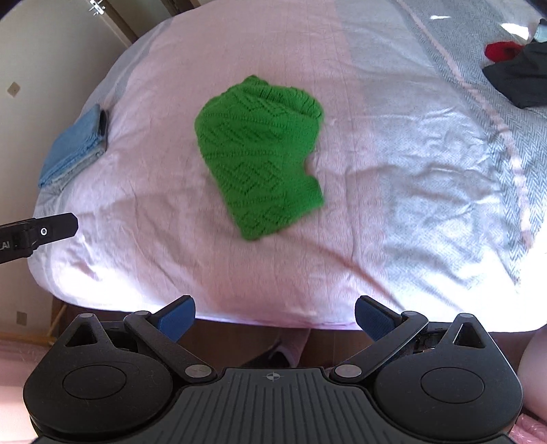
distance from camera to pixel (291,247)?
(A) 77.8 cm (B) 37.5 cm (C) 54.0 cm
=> (B) 37.5 cm
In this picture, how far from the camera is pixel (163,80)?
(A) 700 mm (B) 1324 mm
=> (A) 700 mm
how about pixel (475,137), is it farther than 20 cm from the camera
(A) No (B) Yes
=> (B) Yes
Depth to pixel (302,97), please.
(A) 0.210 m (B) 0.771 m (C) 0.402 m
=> (C) 0.402 m
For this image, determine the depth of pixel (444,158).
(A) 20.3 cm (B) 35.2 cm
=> (B) 35.2 cm
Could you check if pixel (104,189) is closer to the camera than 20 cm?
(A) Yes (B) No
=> (B) No
